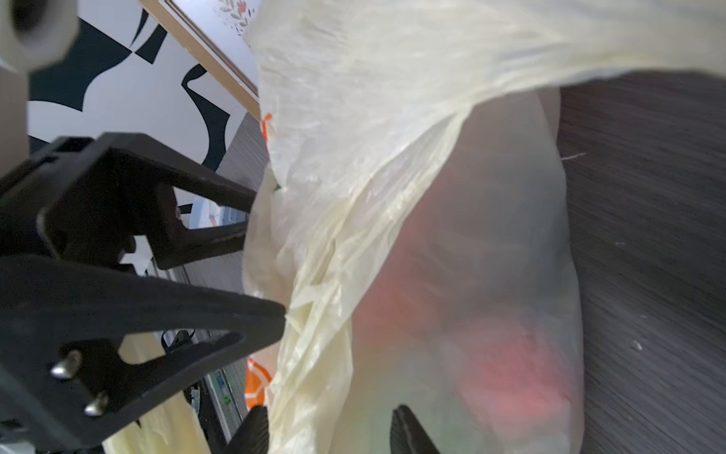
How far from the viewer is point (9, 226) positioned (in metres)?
0.08

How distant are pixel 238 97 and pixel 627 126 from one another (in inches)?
15.51

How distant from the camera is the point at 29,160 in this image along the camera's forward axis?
0.338 feet

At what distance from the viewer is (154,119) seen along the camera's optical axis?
0.48 metres

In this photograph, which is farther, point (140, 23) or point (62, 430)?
point (140, 23)

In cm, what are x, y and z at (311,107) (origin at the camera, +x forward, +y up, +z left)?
(9.5, 3.3, 1.6)

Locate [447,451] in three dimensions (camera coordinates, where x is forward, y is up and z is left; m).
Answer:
(0.179, -0.121, -0.048)

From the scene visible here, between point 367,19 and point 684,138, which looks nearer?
point 367,19

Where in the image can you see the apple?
(513, 375)

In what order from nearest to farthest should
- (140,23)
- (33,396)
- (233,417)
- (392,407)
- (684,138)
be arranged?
(33,396) → (392,407) → (684,138) → (233,417) → (140,23)

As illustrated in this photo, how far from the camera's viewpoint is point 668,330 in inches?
6.92

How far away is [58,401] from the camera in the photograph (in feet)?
0.26

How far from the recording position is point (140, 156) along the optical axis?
0.13m

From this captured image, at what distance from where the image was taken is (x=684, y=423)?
164 mm

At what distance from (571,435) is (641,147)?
16.2cm

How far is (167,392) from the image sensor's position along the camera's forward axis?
103mm

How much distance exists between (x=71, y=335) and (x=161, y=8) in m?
0.40

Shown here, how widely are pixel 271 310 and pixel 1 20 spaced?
3.72 inches
